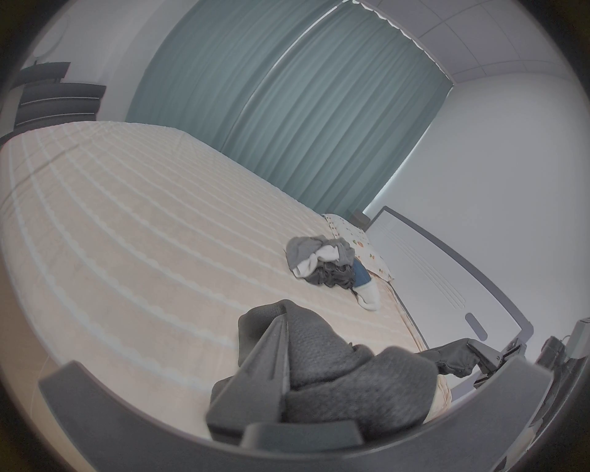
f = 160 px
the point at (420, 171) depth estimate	1.2 meters
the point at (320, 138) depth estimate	1.5 meters
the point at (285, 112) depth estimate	1.3 meters
